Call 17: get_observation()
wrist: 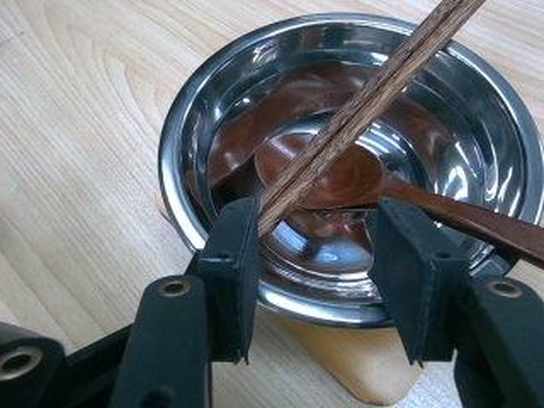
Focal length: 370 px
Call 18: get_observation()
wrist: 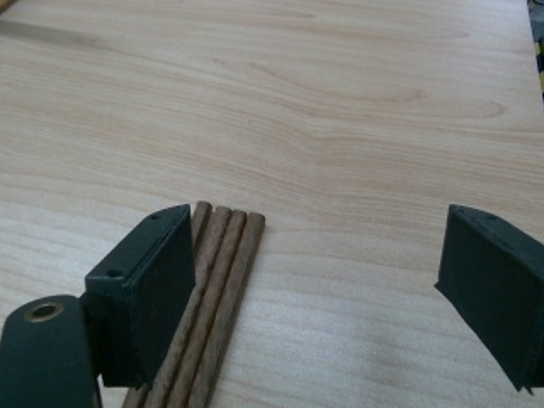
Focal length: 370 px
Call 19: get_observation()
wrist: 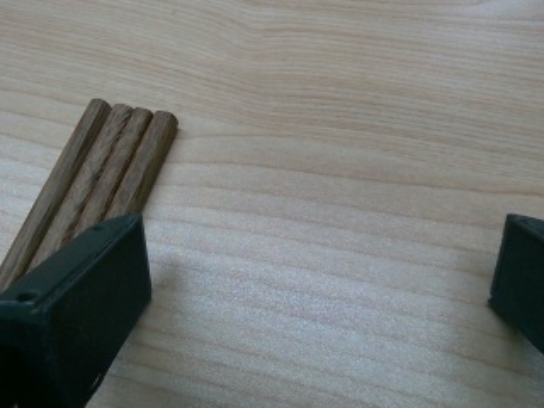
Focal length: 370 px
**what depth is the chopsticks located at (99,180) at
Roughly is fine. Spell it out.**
Eleven centimetres.

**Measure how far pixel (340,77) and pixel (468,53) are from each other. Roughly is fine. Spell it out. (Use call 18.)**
Eight centimetres.

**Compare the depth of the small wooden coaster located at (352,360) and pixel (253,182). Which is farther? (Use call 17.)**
Pixel (253,182).

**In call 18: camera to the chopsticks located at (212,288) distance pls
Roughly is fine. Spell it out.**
Fourteen centimetres.

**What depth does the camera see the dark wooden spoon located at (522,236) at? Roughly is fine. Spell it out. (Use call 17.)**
Ten centimetres.

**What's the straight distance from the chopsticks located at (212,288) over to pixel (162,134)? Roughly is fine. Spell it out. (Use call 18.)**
Nine centimetres.

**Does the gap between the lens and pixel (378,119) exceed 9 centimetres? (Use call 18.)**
Yes.

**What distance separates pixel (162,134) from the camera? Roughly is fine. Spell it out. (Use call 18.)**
Nineteen centimetres.

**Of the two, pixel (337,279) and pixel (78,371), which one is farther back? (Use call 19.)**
Pixel (337,279).

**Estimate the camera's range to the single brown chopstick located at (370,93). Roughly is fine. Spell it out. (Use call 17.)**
Twelve centimetres.

